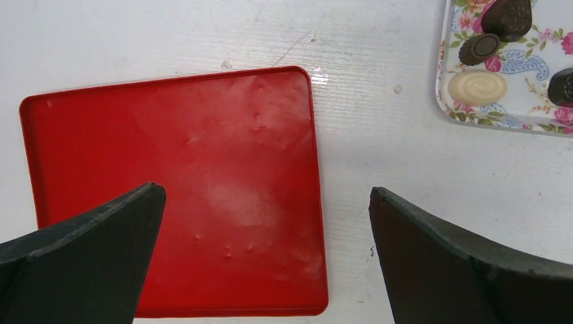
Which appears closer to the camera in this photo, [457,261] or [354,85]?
[457,261]

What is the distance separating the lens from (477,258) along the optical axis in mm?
76

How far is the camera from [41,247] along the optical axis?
7.8cm

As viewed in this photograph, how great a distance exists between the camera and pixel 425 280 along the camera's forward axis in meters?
0.095

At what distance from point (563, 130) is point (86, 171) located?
38.1 cm

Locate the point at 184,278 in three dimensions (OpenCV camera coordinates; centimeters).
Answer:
(-8.9, 10.1, 30.7)

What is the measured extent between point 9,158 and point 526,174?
17.28 inches

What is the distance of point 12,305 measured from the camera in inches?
2.55

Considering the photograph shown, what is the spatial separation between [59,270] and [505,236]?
0.987 ft

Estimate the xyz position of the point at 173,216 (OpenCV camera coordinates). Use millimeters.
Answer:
(-98, 47, 302)

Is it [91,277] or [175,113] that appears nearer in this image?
[91,277]

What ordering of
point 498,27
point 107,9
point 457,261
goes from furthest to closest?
point 107,9 → point 498,27 → point 457,261

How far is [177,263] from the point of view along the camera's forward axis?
0.306 metres

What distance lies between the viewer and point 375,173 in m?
0.283

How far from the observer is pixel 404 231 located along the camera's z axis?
4.32 inches

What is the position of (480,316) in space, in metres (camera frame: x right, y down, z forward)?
(0.038, 0.030, 0.070)

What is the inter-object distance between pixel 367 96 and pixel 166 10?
0.178 m

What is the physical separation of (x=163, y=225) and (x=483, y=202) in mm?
262

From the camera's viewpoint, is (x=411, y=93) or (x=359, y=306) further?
(x=359, y=306)

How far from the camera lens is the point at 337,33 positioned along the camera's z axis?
0.274m

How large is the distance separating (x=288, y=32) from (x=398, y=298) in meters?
0.221

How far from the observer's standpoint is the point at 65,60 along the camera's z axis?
29.7 cm

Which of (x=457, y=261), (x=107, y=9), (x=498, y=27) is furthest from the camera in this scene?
(x=107, y=9)
